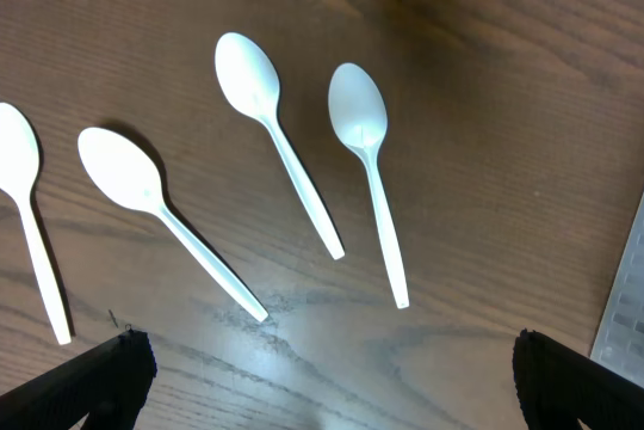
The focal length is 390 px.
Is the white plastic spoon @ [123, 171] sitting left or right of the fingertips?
Left
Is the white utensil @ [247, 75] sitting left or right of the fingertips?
Left
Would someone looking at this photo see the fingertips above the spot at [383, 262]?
No
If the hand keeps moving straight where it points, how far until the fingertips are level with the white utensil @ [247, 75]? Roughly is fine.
20 cm
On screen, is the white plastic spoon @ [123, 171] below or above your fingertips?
Above
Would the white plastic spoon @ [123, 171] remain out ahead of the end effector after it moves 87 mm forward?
Yes
